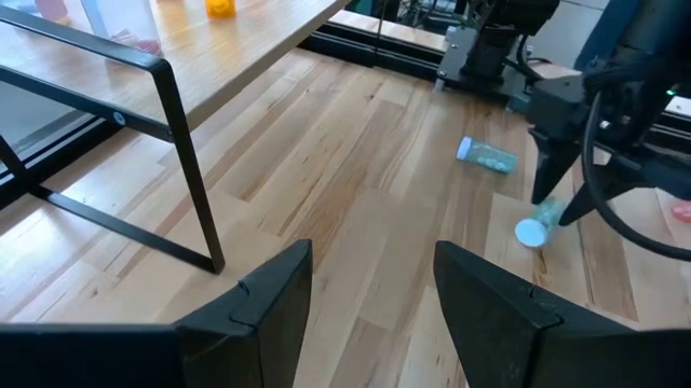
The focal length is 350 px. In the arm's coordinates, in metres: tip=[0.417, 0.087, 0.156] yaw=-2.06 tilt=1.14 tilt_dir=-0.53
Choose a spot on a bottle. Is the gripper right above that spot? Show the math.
Bottle: at (478, 152)
Where the gripper would land: below the picture
Offset right in the picture ≈ 0.154 m
Offset up in the picture ≈ 0.256 m
Picture right, in the arm's axes = (cos(yaw), sin(yaw)) = (cos(-2.06), sin(-2.06)) = (-0.470, -0.883)
Picture up, in the arm's axes = (-sin(yaw), cos(yaw)) = (0.883, -0.470)
Move = offset right × picture right + offset up × picture up = 0.154 × (-0.470, -0.883) + 0.256 × (0.883, -0.470) = (0.154, -0.256) m
New position = tip + move = (0.417, 0.087) + (0.154, -0.256) = (0.571, -0.169) m
Length of the move = √(0.154² + (-0.256)²) = 0.299 m
Lined up (within 0.02 m)? 0.299 ≥ 0.02, so no
